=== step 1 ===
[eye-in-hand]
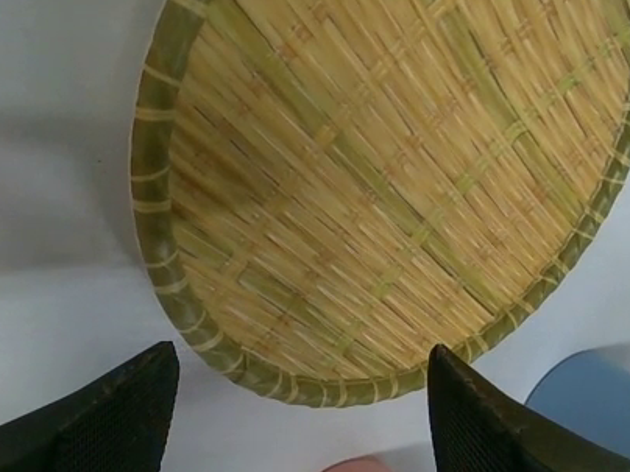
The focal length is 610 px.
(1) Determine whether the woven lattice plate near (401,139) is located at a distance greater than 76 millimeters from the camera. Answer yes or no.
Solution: yes
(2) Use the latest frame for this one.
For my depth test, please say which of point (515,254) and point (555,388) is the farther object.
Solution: point (555,388)
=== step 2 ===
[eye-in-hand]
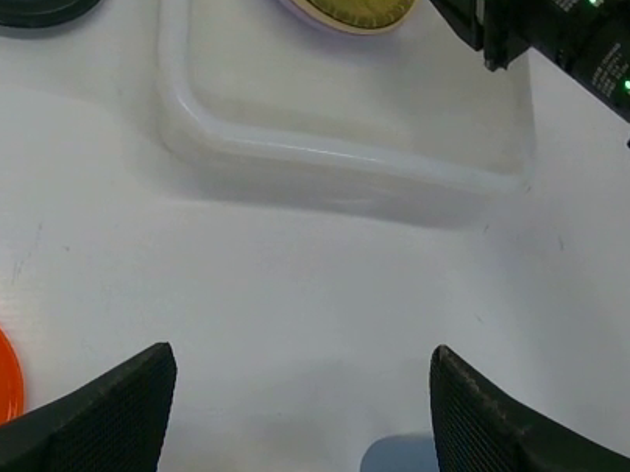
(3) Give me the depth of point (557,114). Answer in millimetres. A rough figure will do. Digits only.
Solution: 732
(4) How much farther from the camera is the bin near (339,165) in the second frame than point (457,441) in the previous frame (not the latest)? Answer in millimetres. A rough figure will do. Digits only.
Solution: 303
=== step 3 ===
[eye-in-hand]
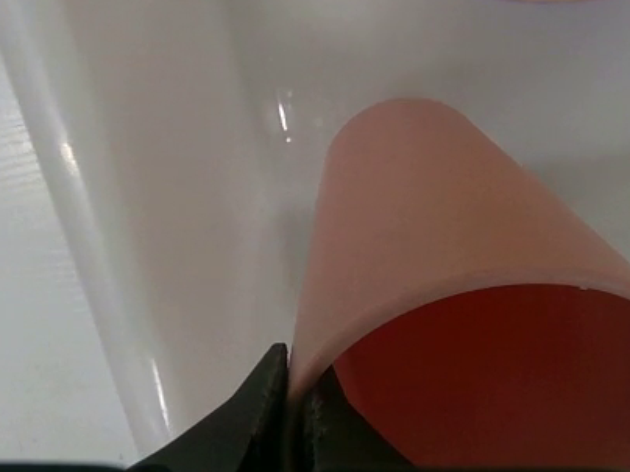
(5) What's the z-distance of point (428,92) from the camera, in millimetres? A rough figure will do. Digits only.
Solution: 258
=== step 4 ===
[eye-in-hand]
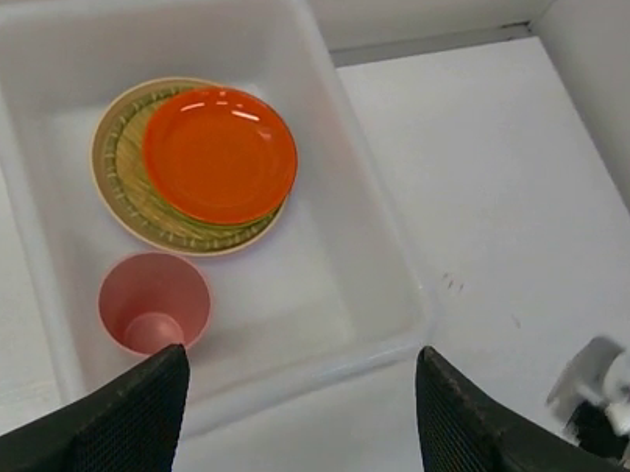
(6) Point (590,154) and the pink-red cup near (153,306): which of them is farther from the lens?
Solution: point (590,154)
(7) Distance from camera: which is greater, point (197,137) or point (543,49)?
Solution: point (543,49)
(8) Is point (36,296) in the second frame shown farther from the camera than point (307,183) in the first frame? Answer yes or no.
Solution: yes
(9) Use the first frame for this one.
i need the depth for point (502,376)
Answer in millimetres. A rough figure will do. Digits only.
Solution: 286
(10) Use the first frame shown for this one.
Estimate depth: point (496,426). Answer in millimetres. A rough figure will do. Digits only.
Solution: 91
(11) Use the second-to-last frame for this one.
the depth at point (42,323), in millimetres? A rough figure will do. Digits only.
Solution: 299
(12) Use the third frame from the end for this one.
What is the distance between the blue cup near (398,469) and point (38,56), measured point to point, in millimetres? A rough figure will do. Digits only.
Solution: 404
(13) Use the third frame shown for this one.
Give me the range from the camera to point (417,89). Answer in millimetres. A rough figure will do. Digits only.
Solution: 257
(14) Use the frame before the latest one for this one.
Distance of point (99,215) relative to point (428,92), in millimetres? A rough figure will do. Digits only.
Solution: 150
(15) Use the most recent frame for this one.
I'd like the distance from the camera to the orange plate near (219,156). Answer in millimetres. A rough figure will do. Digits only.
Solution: 623
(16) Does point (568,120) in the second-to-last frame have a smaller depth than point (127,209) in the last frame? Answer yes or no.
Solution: yes
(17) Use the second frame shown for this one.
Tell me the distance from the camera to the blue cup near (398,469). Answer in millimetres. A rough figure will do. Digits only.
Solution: 462
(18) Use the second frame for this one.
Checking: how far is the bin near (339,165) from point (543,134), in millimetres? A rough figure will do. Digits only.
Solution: 396
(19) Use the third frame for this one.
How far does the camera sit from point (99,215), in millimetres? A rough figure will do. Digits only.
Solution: 163
